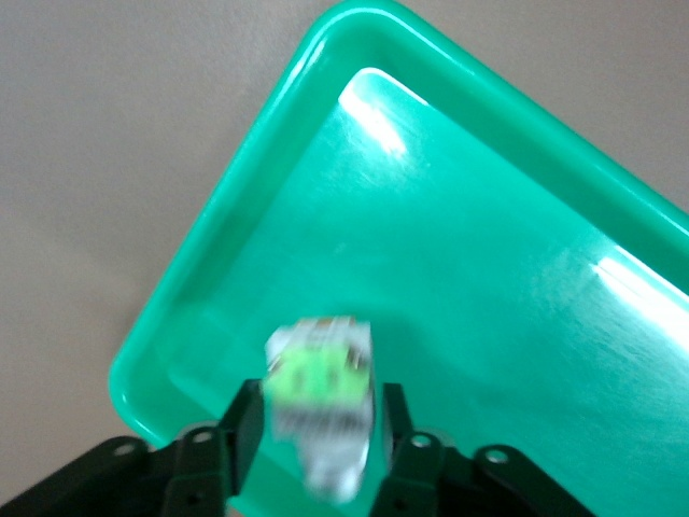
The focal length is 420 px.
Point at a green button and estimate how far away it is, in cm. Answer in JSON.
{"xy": [321, 401], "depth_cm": 13.9}
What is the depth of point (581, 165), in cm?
16.9
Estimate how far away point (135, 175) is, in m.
0.226
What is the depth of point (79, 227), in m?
0.238
